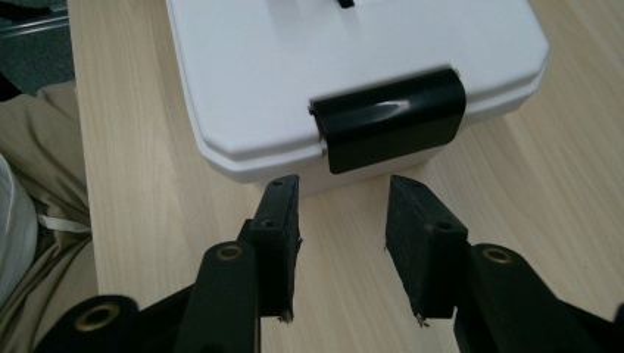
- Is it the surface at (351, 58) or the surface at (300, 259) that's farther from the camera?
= surface at (300, 259)
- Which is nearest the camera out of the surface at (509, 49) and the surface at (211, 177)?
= surface at (509, 49)
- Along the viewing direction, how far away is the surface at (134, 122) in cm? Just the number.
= 30.3
